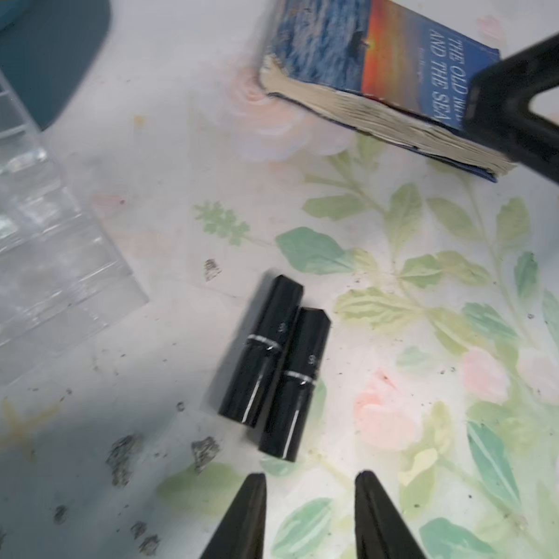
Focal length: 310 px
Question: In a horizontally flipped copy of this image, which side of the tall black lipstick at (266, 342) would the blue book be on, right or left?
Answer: left

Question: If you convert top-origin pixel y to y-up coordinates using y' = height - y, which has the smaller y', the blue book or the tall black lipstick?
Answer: the tall black lipstick

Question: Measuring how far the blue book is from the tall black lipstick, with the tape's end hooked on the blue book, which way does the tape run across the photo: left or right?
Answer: left

